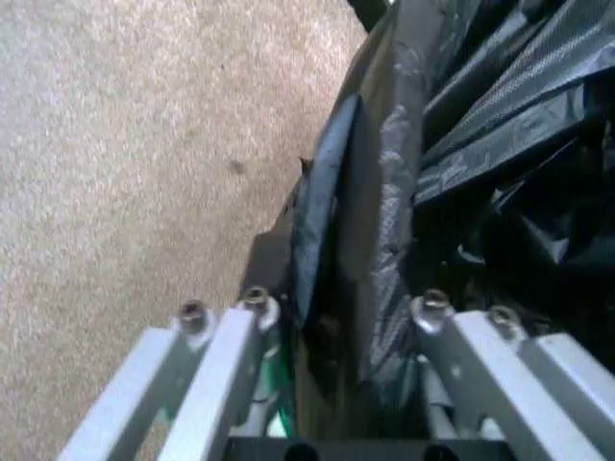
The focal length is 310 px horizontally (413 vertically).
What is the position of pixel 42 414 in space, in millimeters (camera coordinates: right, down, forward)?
(-194, 100, 229)

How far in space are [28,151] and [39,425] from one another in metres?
0.161

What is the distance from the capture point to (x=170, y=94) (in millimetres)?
325

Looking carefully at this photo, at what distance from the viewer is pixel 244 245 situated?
1.113 feet

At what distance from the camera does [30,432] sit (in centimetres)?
22.3

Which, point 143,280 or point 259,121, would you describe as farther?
point 259,121

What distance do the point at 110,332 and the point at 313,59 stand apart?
0.354 m

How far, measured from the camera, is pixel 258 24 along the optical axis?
40.0 cm

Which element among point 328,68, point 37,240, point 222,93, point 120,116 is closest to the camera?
point 37,240

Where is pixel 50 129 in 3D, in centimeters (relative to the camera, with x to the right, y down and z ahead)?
(-21.7, -6.6, 26.3)

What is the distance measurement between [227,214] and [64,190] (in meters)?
0.141

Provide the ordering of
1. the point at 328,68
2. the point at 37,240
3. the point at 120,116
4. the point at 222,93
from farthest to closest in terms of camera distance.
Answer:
1. the point at 328,68
2. the point at 222,93
3. the point at 120,116
4. the point at 37,240

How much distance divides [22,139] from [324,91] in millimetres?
332

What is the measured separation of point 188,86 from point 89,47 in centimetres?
9.0

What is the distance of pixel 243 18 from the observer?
1.275 feet

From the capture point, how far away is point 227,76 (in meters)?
0.364

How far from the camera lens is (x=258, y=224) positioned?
0.353m

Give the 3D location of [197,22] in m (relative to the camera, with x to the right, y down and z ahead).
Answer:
(-0.123, -0.180, 0.354)

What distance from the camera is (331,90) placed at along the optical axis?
1.470ft

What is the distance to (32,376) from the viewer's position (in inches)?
9.04

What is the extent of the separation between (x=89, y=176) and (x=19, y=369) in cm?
12.3

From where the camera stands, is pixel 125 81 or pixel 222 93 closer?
pixel 125 81

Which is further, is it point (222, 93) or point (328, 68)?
point (328, 68)
